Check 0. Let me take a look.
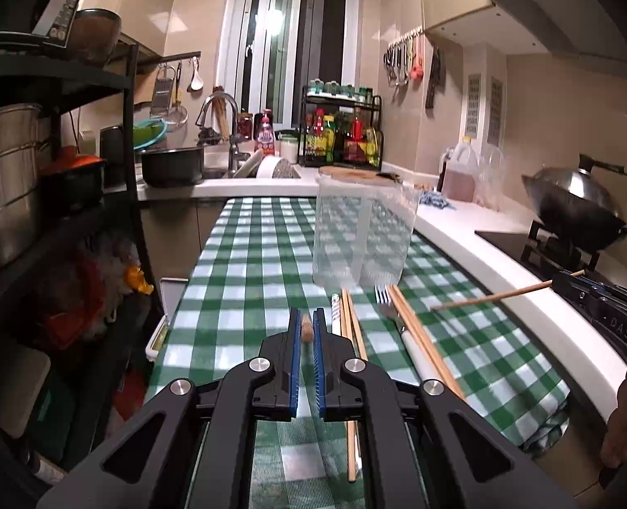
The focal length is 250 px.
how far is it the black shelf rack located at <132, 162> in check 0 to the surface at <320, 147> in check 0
Around 32.5 inches, point to point.
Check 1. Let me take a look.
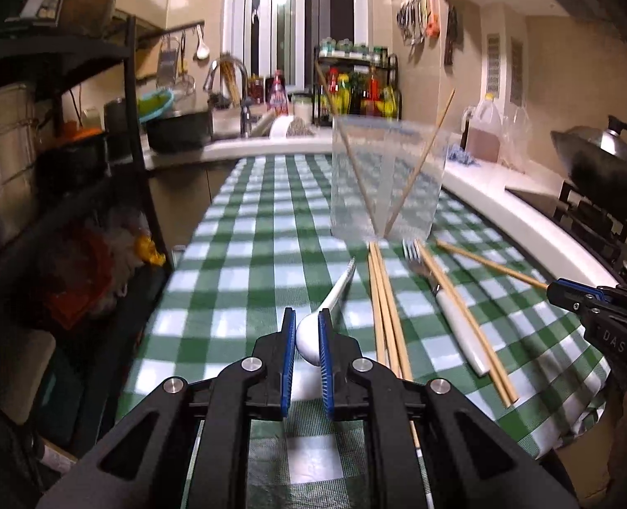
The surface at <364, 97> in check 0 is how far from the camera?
About 43.8 inches.
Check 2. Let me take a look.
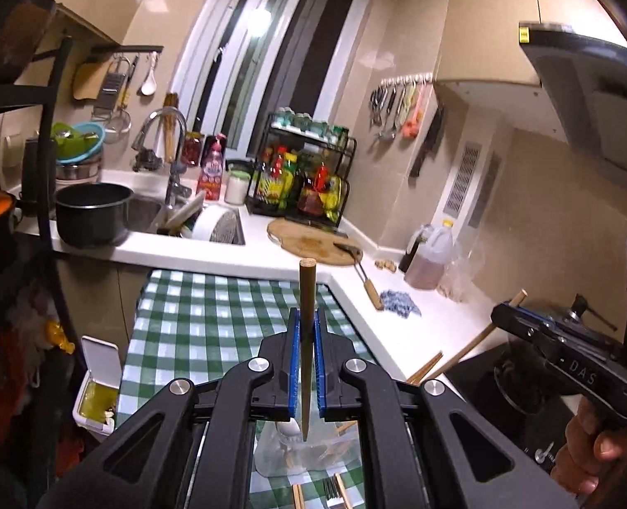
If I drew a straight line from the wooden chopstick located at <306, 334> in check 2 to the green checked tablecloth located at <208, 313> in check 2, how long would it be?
It comes to 17.4 inches.
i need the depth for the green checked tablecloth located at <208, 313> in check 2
That's 19.4 inches.
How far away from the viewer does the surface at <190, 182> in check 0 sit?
The depth is 27.9 inches.
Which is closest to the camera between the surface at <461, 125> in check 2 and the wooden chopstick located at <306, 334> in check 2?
Closer: the wooden chopstick located at <306, 334> in check 2
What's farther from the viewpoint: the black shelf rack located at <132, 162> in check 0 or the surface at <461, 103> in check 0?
the surface at <461, 103> in check 0
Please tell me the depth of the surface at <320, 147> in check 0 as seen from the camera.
That's 44.6 inches.
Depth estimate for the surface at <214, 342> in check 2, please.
Its depth is about 16.9 inches.
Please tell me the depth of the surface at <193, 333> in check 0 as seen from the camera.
Estimated at 10.4 inches.
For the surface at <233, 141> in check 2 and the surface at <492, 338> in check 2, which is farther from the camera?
The surface at <233, 141> in check 2, I'd say.
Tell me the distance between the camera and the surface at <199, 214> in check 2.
Its depth is about 30.6 inches.
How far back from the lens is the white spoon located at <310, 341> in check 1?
Somewhere near 4.5 inches.
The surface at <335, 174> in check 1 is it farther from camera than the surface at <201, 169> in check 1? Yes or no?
no
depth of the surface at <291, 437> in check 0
I'd say 6.7 inches.
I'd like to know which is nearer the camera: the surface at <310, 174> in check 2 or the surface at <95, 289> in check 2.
Going with the surface at <95, 289> in check 2.
